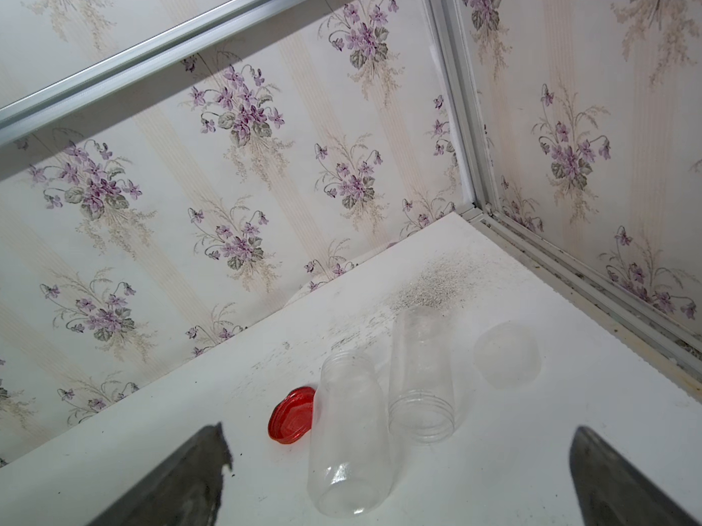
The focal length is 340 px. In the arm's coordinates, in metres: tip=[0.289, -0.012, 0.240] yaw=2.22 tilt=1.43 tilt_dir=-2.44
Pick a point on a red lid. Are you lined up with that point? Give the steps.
Red lid: pixel (288, 425)
Spot straight below the gripper: below the image
Offset right in the image ~ -0.224 m
Offset up in the image ~ 0.171 m
Image right, in the arm's axes = (cos(yaw), sin(yaw)) = (cos(2.22), sin(2.22)) = (-0.605, 0.797)
Image up, in the arm's axes = (-sin(yaw), cos(yaw)) = (-0.797, -0.605)
Move = offset right * image right + offset up * image up = -0.224 * (-0.605, 0.797) + 0.171 * (-0.797, -0.605) = (-0.001, -0.282) m
Target = tip + move = (0.289, -0.012) + (-0.001, -0.282) = (0.288, -0.294) m
Length of the move = sqrt((-0.001)**2 + (-0.282)**2) = 0.282 m
Lined up (within 0.02 m)? 0.282 >= 0.02, so no
